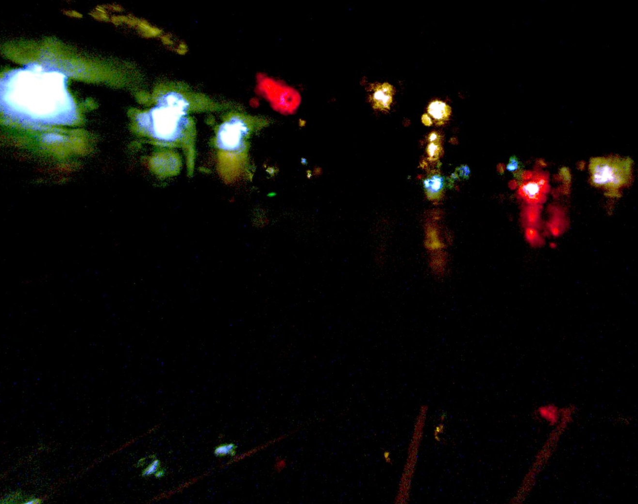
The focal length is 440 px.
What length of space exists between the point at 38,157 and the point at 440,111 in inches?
1686

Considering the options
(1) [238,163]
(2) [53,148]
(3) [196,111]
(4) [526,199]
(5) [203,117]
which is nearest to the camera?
(2) [53,148]

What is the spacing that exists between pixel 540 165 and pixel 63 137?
3359cm

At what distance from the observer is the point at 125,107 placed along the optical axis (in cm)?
1146

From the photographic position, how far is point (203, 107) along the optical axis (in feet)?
41.5

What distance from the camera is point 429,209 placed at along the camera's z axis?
69.4 ft

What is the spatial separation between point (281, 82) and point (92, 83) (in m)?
30.4

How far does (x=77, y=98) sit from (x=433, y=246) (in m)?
8.16

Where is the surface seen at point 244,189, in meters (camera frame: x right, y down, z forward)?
(-2.74, -2.46, 18.23)

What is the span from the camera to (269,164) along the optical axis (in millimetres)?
55374

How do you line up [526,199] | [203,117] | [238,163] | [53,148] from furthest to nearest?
1. [526,199]
2. [238,163]
3. [203,117]
4. [53,148]

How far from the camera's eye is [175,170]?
13.6 metres

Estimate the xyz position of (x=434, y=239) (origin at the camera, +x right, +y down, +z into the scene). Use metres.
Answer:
(3.05, -0.28, 11.43)

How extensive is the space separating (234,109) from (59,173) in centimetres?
469

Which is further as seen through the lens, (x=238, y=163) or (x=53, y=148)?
(x=238, y=163)

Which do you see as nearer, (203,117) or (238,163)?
(203,117)

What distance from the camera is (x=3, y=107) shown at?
8.65 metres

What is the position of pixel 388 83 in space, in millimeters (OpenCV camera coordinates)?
(7029, -17195, 43656)

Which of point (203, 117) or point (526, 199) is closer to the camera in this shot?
point (203, 117)

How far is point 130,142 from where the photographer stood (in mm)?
11799

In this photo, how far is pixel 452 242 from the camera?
35.2ft

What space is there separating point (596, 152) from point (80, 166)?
30111 mm

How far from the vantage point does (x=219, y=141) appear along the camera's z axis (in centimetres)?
1596
